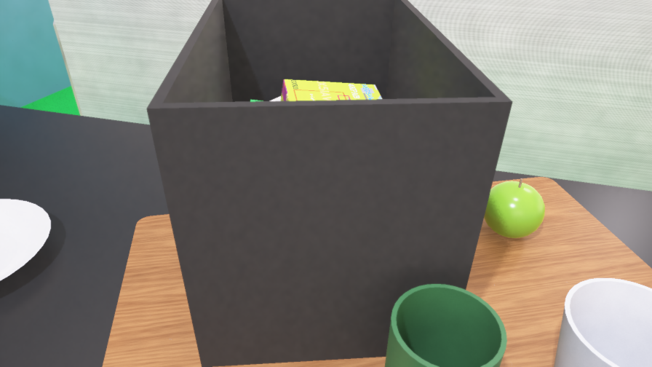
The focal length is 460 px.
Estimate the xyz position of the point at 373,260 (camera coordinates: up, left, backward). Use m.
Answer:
(-0.052, -0.033, -0.317)

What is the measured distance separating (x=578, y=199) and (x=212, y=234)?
47.3 centimetres

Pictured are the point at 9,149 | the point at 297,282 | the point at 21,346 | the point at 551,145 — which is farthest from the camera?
the point at 551,145

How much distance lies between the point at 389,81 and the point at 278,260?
309 mm

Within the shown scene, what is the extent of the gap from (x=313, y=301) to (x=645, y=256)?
37.5 cm

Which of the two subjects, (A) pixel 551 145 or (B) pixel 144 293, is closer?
(B) pixel 144 293

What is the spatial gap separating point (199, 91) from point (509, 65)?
641 millimetres

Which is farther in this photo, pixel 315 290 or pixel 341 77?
pixel 341 77

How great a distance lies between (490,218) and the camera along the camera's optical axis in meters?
0.489

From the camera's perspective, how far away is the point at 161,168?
0.266 m

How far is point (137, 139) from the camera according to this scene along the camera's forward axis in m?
0.688

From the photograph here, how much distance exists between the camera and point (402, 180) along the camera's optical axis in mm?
283

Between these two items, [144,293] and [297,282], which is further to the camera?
[144,293]

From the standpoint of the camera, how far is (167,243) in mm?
489

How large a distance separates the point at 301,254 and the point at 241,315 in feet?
0.235

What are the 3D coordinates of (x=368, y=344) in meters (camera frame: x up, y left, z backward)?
(-0.126, -0.034, -0.366)

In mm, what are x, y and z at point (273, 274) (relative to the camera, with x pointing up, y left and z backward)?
(-62, 36, -317)

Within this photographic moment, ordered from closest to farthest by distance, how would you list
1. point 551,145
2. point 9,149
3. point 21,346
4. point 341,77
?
1. point 21,346
2. point 341,77
3. point 9,149
4. point 551,145

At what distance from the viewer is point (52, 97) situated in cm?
251.8

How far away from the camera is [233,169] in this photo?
0.270m

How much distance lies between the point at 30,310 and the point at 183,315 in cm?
13.8

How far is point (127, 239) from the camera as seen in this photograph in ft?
1.634

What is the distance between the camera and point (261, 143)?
0.859 ft
